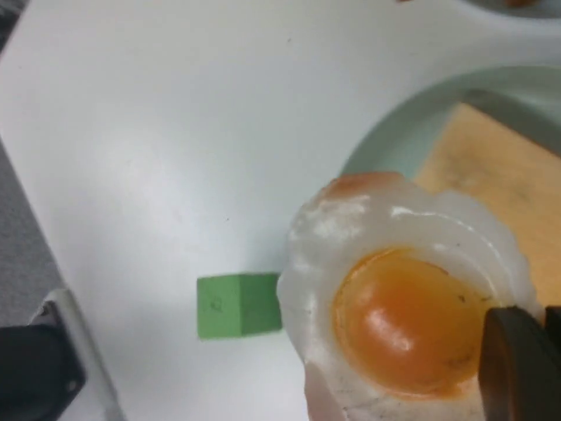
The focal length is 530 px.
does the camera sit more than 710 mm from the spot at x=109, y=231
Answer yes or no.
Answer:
No
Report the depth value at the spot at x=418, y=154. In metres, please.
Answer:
Estimated at 0.272 m.
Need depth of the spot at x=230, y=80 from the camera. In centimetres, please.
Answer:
Roughly 37.1 cm.
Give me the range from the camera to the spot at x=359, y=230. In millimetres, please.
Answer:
The depth is 134 mm.
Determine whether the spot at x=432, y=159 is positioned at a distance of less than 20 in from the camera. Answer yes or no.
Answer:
Yes
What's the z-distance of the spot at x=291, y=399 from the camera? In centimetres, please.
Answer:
I'd say 30.9 cm.
